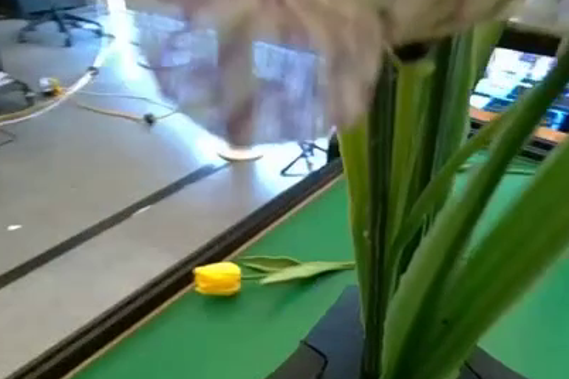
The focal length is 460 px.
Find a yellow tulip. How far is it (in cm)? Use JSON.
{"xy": [217, 277], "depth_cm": 45.8}
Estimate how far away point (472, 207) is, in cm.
6.5
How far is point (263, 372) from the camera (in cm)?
40.7
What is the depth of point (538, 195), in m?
0.07
